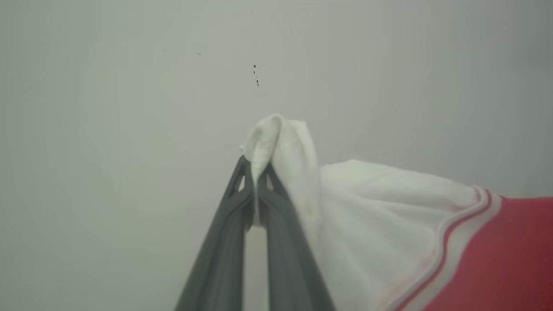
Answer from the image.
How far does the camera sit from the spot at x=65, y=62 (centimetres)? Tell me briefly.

It's about 35.7 centimeters away.

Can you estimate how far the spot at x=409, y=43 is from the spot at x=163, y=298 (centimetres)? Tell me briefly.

Looks like 72.1 centimeters.

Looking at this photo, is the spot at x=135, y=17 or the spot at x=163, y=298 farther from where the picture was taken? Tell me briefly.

Farther: the spot at x=163, y=298

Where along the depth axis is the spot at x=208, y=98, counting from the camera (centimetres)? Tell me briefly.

Its depth is about 41.8 centimeters.

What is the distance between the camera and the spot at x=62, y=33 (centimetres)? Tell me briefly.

Close to 35.2 centimeters.

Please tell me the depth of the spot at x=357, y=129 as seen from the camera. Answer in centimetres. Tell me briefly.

Its depth is about 47.3 centimeters.

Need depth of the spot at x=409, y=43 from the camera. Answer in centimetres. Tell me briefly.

Somewhere near 47.9 centimeters.

